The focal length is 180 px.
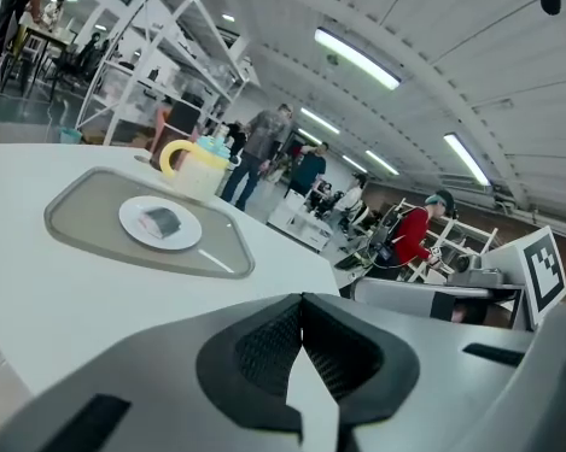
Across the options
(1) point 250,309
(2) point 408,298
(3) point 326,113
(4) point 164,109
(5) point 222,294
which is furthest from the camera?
(3) point 326,113

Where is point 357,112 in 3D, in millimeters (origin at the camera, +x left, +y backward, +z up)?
(-1641, -3366, 2505)

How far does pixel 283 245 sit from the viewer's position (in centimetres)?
55.6

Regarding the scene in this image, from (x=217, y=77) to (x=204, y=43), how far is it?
0.50m

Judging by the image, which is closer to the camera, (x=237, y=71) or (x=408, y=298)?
(x=408, y=298)

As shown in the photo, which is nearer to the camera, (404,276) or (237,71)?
(237,71)

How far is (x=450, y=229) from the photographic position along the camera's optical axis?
275.7cm

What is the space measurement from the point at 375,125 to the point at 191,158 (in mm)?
4294

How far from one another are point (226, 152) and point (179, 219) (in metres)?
0.23

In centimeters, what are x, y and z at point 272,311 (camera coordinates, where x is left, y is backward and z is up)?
(0.6, -8.9, -4.3)

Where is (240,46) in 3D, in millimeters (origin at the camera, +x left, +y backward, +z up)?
(862, -2376, 3218)

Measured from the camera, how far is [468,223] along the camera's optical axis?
2725 mm

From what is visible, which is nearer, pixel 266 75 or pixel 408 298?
pixel 408 298

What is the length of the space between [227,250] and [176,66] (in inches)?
105.03

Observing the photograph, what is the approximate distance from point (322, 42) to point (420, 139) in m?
2.64

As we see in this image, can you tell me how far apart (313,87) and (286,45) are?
119.1 cm

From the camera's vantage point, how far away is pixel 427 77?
1.27 metres

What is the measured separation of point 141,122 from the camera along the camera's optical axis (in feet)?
4.58

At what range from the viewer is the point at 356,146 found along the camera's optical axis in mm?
4460

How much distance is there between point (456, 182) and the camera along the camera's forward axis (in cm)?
290.2

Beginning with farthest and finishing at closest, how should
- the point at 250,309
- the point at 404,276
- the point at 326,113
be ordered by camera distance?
the point at 326,113, the point at 404,276, the point at 250,309

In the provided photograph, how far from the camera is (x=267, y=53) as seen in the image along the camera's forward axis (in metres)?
2.82

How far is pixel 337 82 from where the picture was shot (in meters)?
2.78
